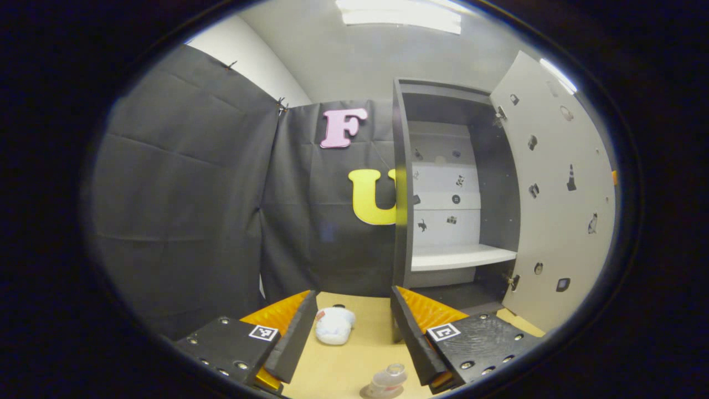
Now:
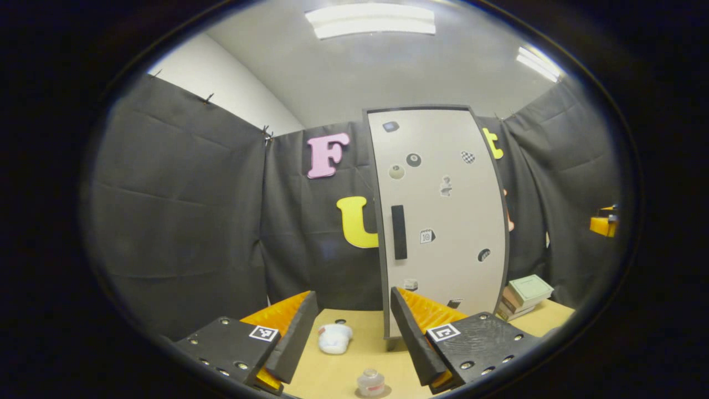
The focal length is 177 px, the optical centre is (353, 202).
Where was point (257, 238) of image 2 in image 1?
[258, 206]
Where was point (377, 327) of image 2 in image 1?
[382, 315]
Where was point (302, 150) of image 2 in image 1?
[317, 121]
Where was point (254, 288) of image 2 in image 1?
[247, 262]
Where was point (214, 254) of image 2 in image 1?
[208, 218]
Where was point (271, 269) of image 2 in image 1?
[268, 242]
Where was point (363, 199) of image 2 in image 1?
[377, 173]
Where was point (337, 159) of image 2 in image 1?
[353, 132]
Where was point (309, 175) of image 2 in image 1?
[322, 145]
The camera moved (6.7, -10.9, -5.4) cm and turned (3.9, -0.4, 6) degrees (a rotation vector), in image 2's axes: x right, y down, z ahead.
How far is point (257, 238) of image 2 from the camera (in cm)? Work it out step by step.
In image 1: (258, 206)
Lens distortion: too large to triangulate
Depth ~ 101.9 cm
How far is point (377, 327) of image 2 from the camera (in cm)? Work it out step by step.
In image 1: (382, 315)
Lens distortion: too large to triangulate
Depth ~ 67.4 cm
